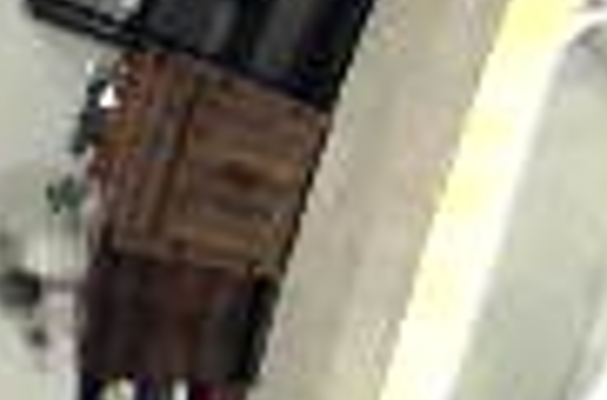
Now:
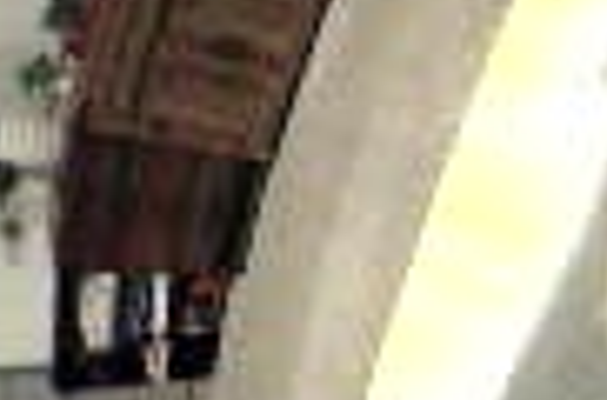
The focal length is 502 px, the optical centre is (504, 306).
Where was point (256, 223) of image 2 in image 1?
[268, 337]
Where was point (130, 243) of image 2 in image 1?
[149, 355]
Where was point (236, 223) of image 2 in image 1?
[249, 339]
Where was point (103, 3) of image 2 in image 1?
[124, 129]
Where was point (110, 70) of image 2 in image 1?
[131, 192]
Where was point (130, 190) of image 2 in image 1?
[149, 305]
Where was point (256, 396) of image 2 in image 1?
out of view
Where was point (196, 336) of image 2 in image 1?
out of view
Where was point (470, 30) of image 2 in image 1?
[453, 152]
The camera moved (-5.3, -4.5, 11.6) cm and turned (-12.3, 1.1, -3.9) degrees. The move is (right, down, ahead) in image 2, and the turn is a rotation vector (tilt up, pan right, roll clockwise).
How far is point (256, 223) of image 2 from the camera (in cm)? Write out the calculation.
Match in image 1: (268, 337)
Lens distortion: too large to triangulate
Depth ≈ 211.5 cm
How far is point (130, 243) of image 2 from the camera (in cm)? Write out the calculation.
Match in image 1: (149, 355)
Lens distortion: too large to triangulate
Depth ≈ 170.1 cm
